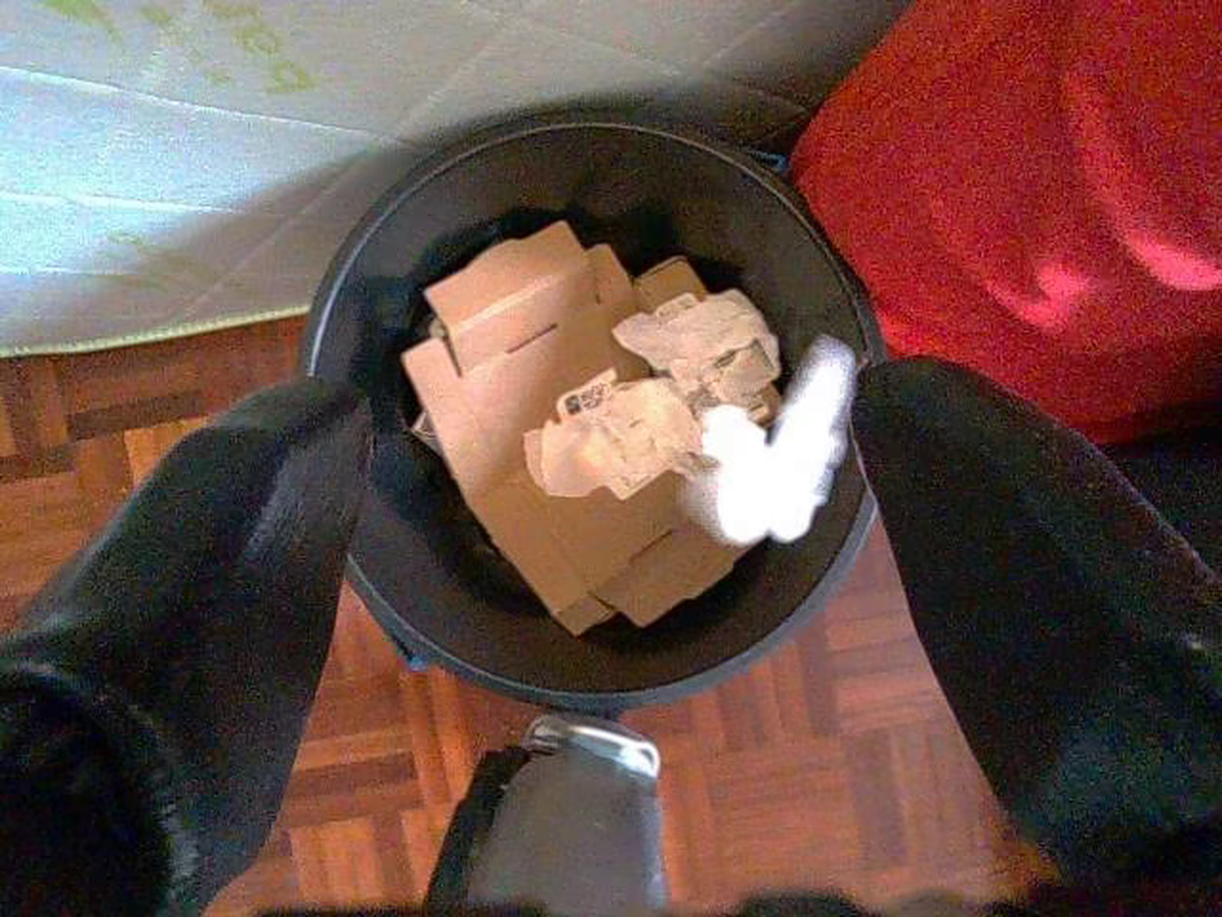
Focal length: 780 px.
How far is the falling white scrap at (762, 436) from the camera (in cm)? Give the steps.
True size ≈ 7.8 cm
Edge pixels: (703, 420), (845, 458)
Size in the image = √((845 - 703)² + (458 - 420)²) = 147 px
Depth = focal length × true size / size in the image = 780 × 7.8 / 147 = 41.4 cm
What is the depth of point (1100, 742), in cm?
6.1
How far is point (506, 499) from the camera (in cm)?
47.2
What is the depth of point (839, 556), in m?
0.370
